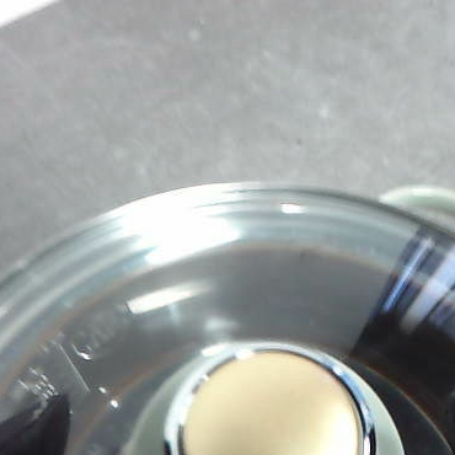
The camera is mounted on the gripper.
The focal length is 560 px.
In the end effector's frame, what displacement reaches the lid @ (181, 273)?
left 32 millimetres, then up 1 millimetre, then forward 101 millimetres
